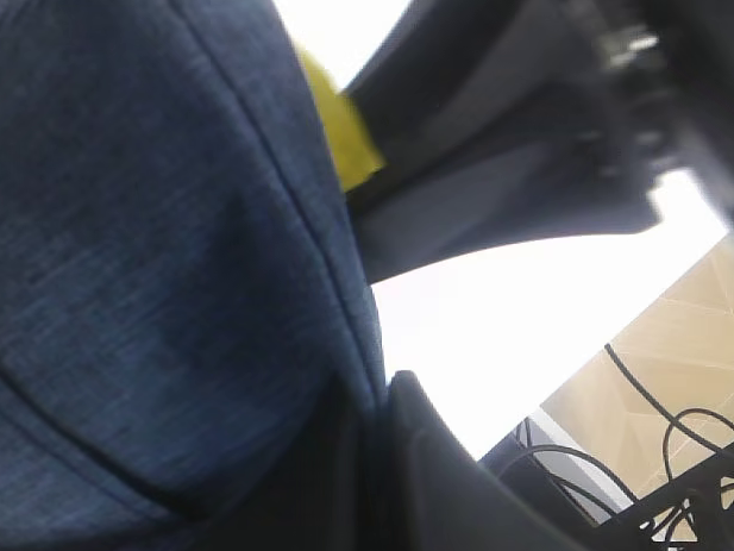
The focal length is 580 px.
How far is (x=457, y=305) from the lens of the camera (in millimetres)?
336

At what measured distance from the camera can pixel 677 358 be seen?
144.9cm

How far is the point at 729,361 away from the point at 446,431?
5.636 ft

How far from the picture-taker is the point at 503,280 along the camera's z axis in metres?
0.347

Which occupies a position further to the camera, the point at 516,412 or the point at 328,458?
the point at 516,412

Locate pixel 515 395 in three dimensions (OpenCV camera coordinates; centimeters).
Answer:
(9.1, 7.4, 36.3)

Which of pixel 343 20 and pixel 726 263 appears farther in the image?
pixel 726 263

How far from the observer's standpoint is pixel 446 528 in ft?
0.223

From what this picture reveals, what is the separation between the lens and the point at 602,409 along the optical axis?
4.249 feet

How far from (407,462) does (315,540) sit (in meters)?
0.022

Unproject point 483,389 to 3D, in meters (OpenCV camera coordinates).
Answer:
(0.069, 0.068, 0.352)

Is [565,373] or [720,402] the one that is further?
[720,402]

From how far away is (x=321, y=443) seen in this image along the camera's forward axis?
0.089 meters

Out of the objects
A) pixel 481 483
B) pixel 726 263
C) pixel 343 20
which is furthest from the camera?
pixel 726 263

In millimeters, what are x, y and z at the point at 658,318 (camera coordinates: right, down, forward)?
(691, 101, 1407)

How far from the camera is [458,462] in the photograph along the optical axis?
8.5 centimetres

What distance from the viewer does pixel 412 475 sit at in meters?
0.080

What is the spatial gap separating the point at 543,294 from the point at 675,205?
12.1 centimetres

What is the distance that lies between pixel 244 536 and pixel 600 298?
355 mm

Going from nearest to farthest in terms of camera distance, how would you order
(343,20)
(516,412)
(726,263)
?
(343,20)
(516,412)
(726,263)

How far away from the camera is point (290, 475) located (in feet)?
0.265

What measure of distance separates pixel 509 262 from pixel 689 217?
0.151m

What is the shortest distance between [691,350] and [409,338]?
1389 millimetres
